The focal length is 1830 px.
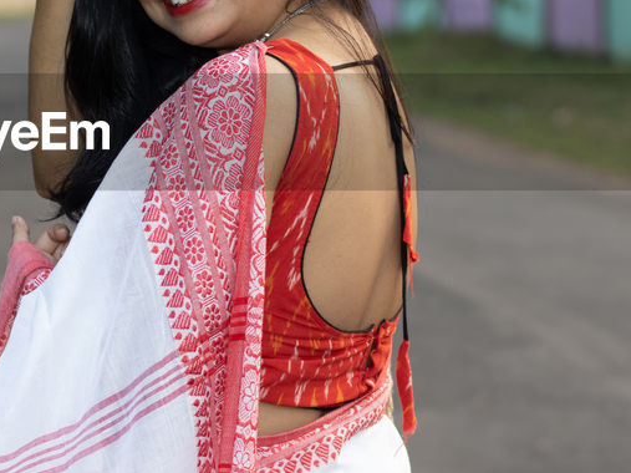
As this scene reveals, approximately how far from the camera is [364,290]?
2082 millimetres

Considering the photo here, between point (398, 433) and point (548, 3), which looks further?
point (548, 3)

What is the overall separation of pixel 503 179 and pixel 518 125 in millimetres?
3352

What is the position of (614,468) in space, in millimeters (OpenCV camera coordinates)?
(943, 734, 5974)

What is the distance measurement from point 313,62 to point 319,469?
1.59 feet

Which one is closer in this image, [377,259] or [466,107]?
[377,259]

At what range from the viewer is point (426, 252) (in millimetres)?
10010

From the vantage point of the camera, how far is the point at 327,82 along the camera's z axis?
6.33 ft

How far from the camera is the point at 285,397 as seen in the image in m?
2.10

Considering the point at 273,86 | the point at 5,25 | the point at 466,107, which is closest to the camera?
the point at 273,86

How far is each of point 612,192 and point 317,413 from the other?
416 inches

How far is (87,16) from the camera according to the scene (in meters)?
2.27

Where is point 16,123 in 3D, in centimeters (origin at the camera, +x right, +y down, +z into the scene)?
(-44, -17, 269)

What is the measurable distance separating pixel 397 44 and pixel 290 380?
951 inches

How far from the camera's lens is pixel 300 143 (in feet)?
6.32

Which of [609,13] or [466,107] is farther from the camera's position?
[609,13]

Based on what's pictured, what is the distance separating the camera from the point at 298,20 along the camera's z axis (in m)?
2.05

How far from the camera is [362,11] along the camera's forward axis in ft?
6.98

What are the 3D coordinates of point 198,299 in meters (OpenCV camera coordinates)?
(-0.12, 0.07, 1.91)

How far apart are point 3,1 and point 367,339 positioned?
43.7 m

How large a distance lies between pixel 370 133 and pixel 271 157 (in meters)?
0.14

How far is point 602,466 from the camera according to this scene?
6.00 metres

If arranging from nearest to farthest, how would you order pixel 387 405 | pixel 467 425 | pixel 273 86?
pixel 273 86
pixel 387 405
pixel 467 425
